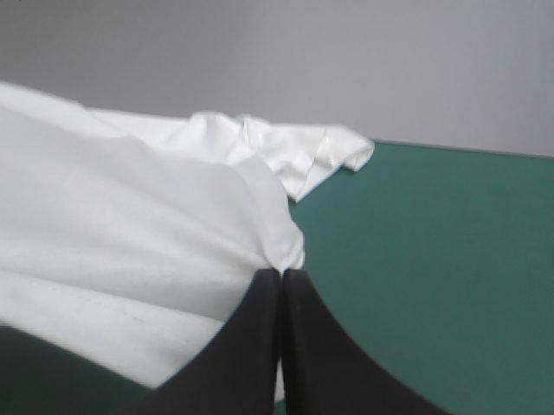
[INFO] the spot at pixel (319,68) depth from viewpoint: 55 centimetres.
[INFO] the spot at pixel (511,54) camera depth: 53 centimetres.
[INFO] the spot at pixel (238,309) depth estimate: 9 centimetres.
[INFO] far object the spot at pixel (485,54) vs the spot at pixel (393,391): The spot at pixel (485,54).
[INFO] depth of the spot at pixel (447,42): 53 centimetres.
